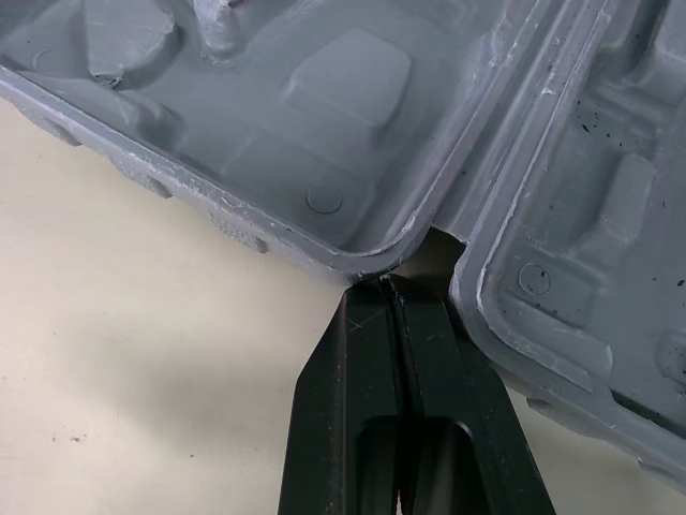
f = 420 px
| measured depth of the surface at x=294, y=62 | 4.4 inches |
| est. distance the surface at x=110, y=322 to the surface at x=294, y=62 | 3.1 inches |
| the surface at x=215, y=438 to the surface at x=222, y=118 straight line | 3.0 inches |
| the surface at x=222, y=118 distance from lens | 4.2 inches |
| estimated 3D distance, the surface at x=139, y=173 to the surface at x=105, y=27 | 1.8 inches |
